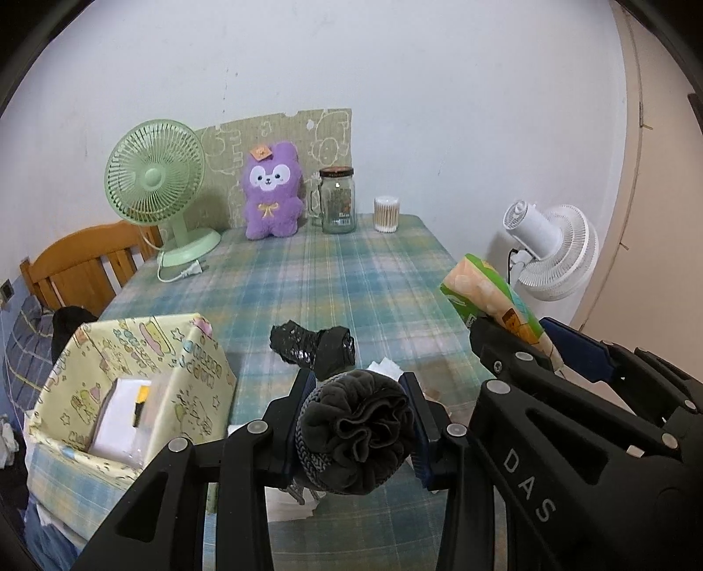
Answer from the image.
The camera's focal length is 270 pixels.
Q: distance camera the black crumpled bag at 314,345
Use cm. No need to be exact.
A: 27 cm
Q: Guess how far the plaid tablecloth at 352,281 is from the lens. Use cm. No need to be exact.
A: 42 cm
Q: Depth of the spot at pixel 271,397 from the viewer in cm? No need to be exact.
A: 26 cm
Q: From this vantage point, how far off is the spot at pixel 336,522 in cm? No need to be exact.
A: 16 cm
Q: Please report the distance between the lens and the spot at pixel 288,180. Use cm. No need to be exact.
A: 53 cm
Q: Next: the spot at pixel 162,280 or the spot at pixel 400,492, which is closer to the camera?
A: the spot at pixel 400,492
